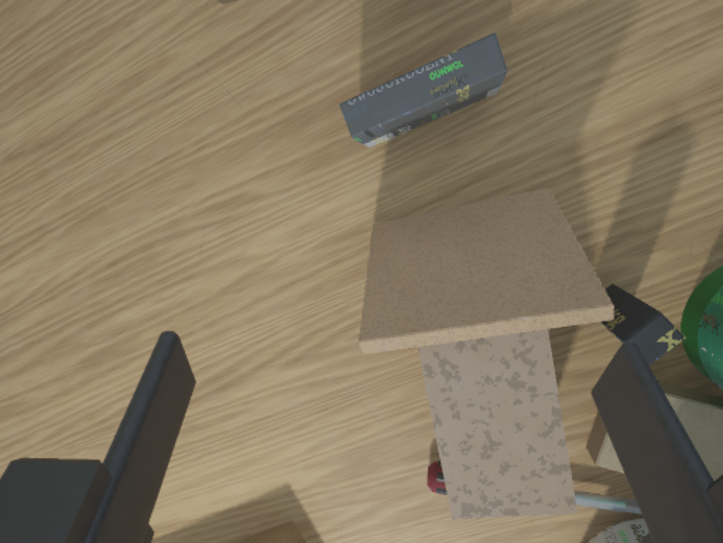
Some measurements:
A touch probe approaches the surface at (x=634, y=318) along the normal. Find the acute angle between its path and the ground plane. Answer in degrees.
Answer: ~0 degrees.
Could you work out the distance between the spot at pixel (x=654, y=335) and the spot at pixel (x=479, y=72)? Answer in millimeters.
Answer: ~113 millimeters.
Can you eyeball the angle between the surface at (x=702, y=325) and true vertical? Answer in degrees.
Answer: ~1 degree.
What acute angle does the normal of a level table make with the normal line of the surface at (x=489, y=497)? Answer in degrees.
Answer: ~0 degrees.
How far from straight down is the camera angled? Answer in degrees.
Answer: ~15 degrees.
